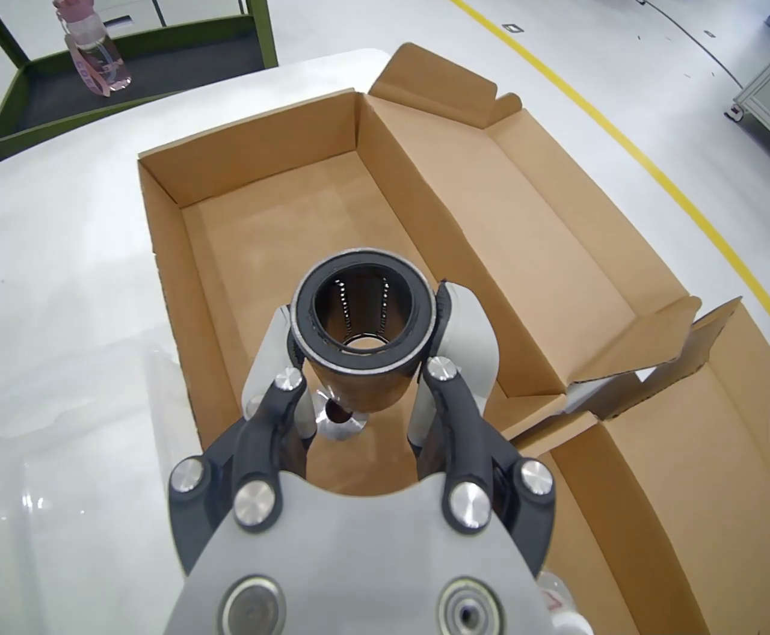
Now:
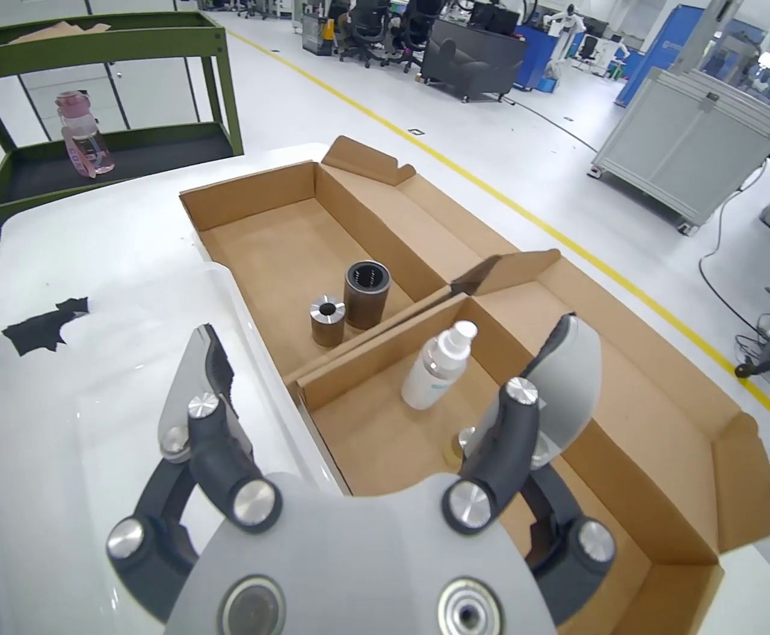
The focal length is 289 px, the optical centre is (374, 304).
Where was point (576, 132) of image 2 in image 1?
[717, 54]
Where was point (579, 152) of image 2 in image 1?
[718, 81]
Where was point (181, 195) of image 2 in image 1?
[142, 158]
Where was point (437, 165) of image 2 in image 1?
[532, 78]
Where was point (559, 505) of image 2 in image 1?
on the gripper
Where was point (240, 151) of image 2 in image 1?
[274, 62]
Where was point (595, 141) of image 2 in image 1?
[739, 69]
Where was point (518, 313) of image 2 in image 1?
[673, 445]
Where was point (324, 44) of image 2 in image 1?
out of view
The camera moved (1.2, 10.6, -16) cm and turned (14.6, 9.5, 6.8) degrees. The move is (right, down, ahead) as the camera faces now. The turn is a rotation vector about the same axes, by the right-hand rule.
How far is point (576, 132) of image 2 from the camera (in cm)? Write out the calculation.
Match in image 1: (717, 54)
Lens distortion: too large to triangulate
Estimated depth ≈ 279.6 cm
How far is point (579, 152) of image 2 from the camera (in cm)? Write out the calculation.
Match in image 1: (718, 81)
Lens distortion: too large to triangulate
Estimated depth ≈ 246.1 cm
